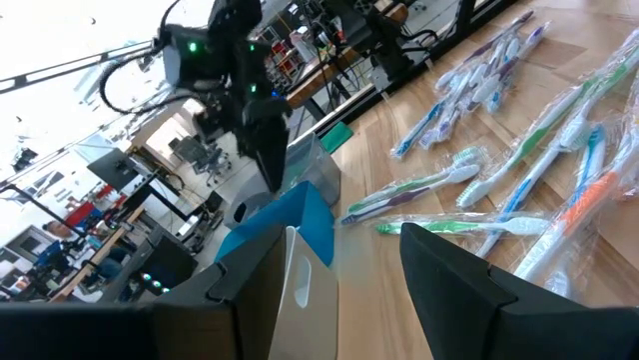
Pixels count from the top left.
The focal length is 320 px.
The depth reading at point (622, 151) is 0.223 metres.
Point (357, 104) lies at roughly 0.658 metres from the camera.
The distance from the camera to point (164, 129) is 3.584 metres.
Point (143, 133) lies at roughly 3.517 metres from the camera.
